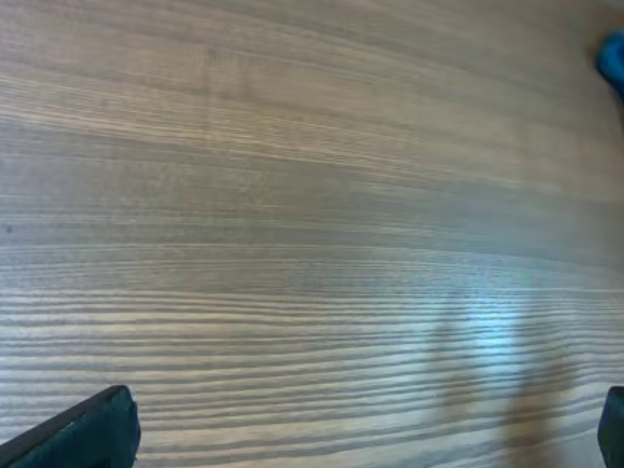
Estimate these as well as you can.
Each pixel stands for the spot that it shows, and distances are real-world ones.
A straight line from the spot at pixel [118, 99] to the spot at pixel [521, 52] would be 50.3 cm long.
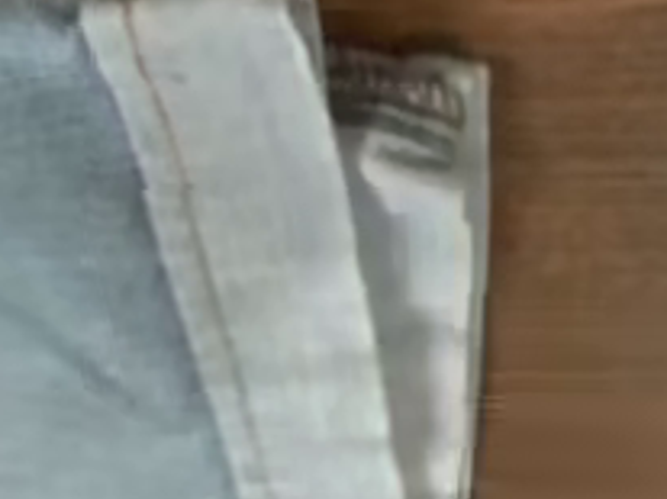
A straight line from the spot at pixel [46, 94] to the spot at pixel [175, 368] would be 6.3 cm long.
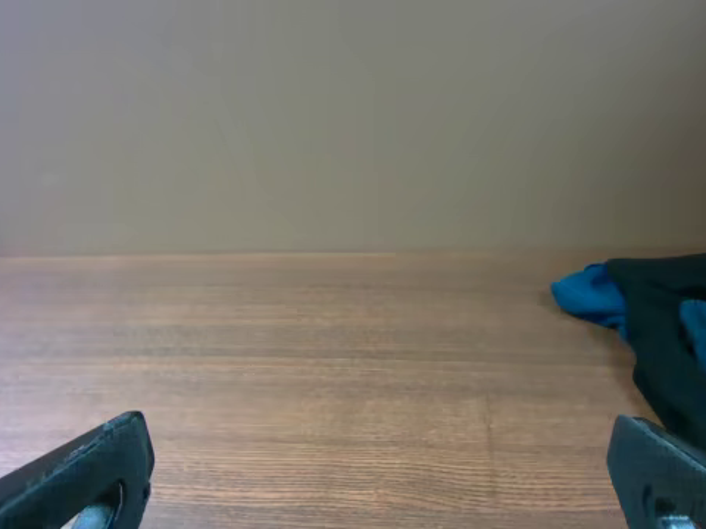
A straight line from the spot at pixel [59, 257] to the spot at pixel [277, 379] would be 43.9 cm long.
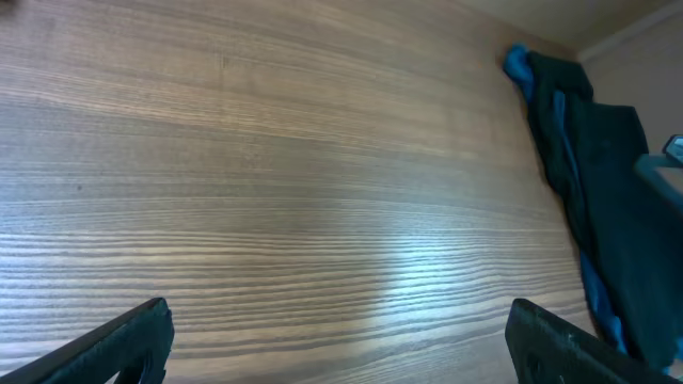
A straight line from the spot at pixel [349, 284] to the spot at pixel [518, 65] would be 60.8 cm long.
